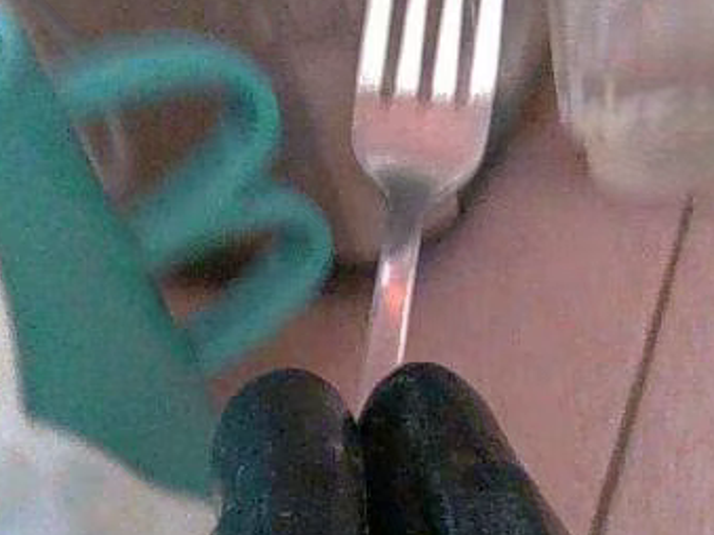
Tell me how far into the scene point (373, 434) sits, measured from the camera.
0.094 m, roughly.
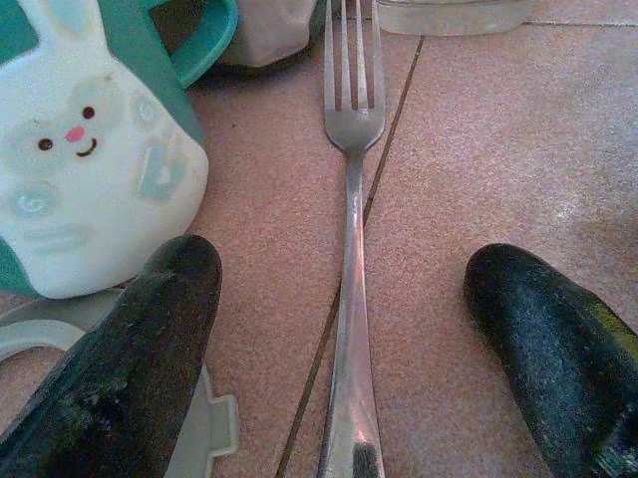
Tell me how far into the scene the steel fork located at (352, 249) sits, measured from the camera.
0.112 m, roughly.
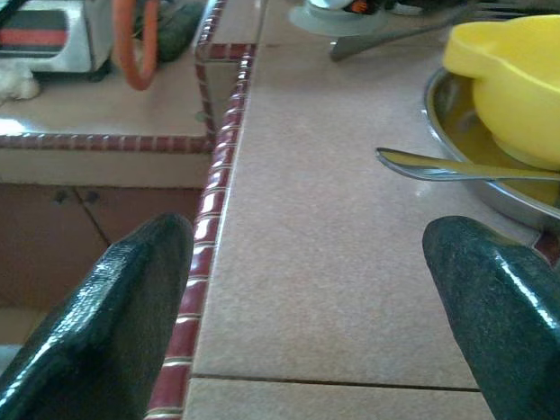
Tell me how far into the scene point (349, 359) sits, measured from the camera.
0.150 m, roughly.
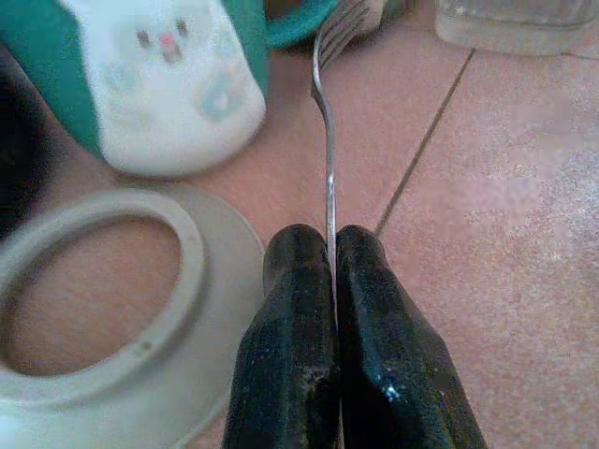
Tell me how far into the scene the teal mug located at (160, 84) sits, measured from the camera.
0.099 m, roughly.
